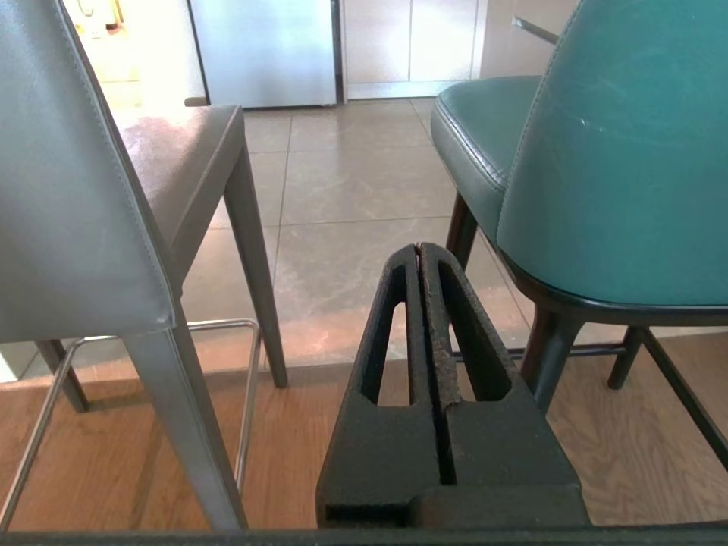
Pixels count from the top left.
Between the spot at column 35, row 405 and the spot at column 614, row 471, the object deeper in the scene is the spot at column 35, row 405.
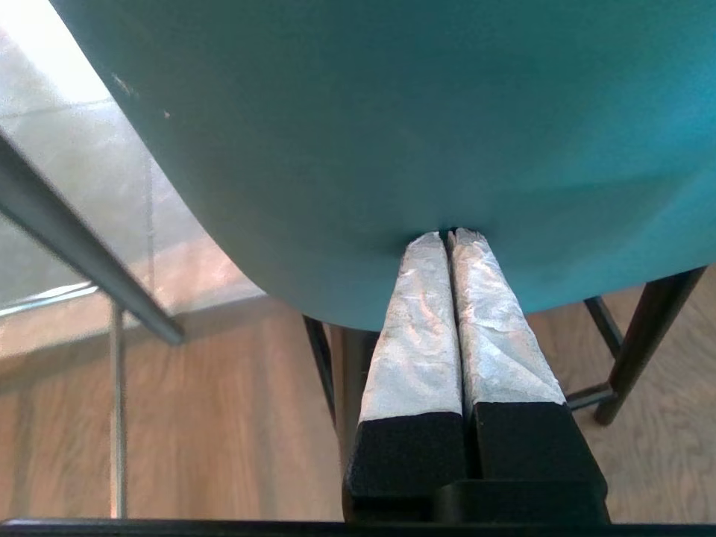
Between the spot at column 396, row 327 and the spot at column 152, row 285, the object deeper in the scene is the spot at column 152, row 285.
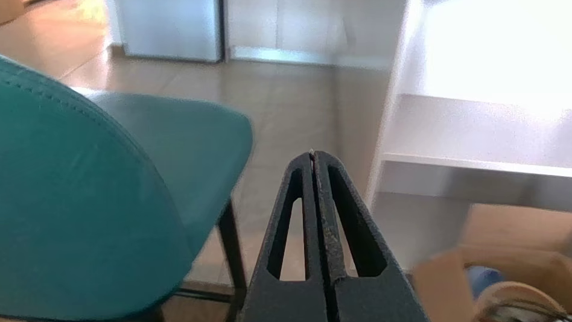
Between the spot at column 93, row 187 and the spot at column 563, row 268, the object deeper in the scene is the spot at column 563, row 268.
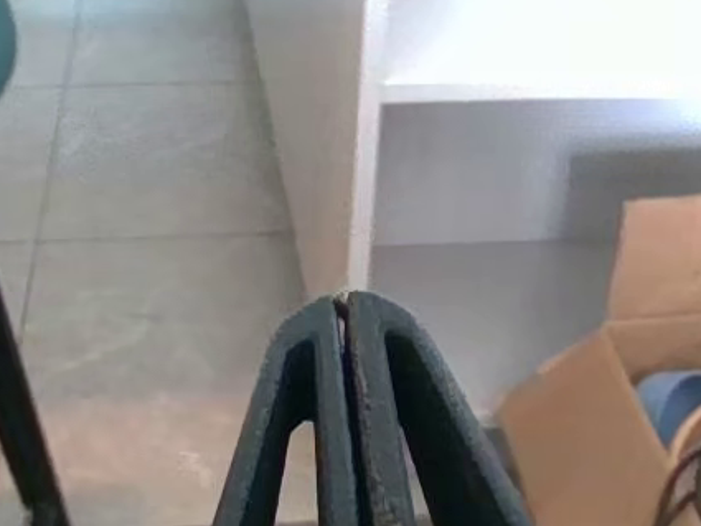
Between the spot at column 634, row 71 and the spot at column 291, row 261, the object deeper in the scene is the spot at column 291, row 261.
